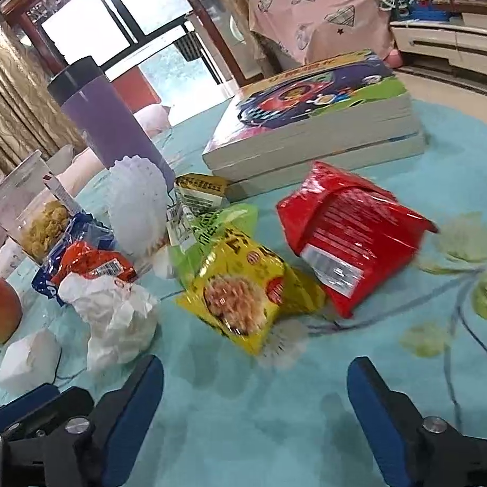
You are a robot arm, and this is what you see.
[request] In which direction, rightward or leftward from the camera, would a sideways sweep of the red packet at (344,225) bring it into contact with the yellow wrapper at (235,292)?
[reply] Leftward
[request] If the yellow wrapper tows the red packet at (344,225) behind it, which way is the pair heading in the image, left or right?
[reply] Left
